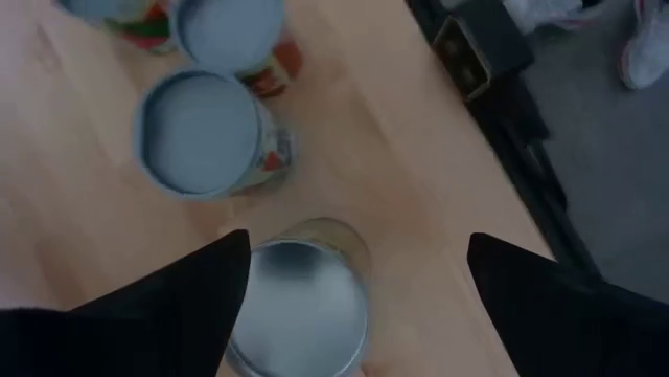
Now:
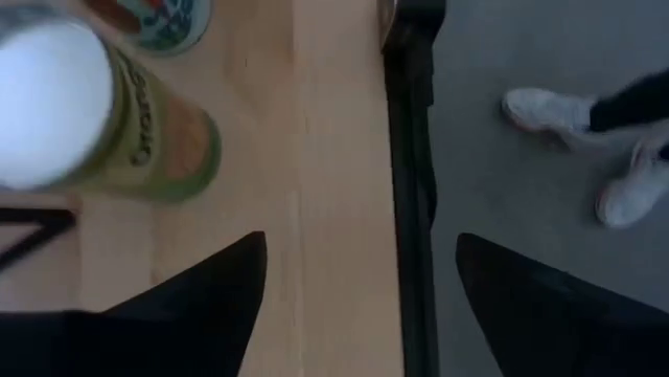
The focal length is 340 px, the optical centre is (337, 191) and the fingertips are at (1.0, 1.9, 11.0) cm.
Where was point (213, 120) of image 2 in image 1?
[345, 222]
